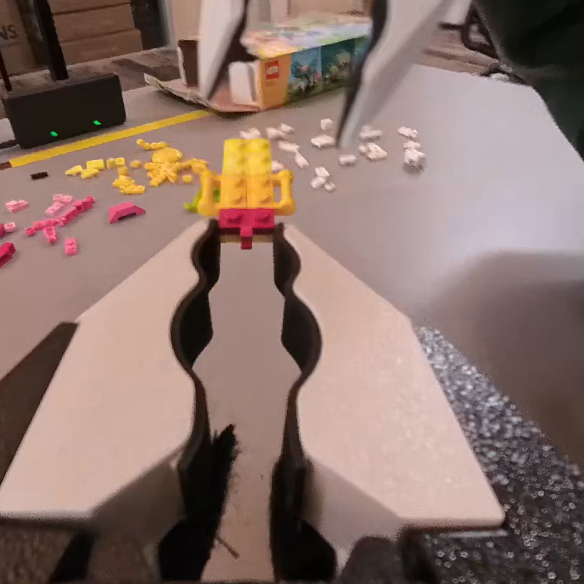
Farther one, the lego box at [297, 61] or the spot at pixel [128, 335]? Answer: The lego box at [297, 61].
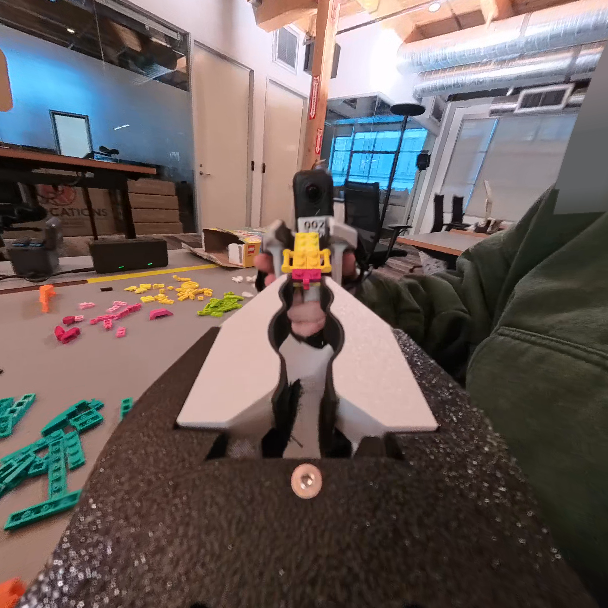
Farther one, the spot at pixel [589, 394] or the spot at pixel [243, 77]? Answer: The spot at pixel [243, 77].
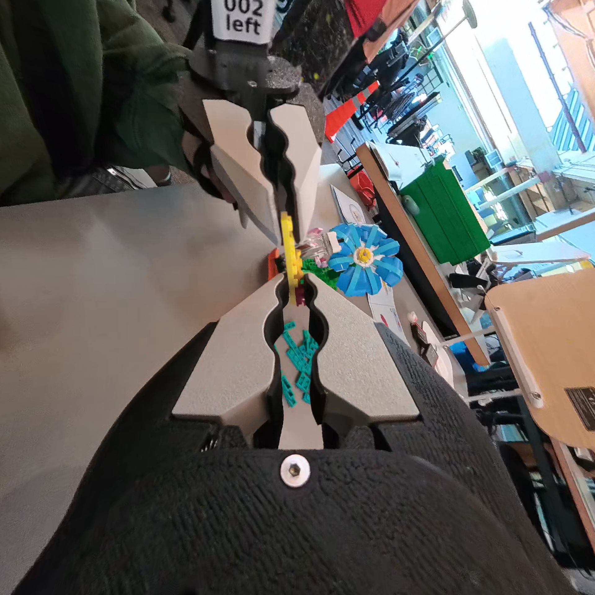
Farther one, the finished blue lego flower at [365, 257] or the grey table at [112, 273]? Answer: The finished blue lego flower.
